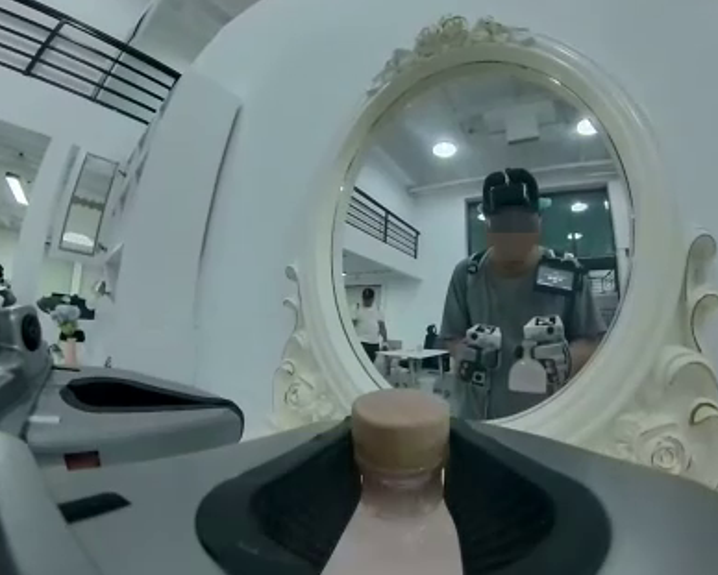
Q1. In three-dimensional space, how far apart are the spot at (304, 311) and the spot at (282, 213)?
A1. 27.0 cm

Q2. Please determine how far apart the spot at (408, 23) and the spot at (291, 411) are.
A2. 82.5 cm

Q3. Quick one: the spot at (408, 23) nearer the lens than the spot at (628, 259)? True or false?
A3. False

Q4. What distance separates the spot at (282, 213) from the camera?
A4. 62.4 cm

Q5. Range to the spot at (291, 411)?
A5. 46.3 cm

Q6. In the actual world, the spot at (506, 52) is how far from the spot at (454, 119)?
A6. 13.9 cm

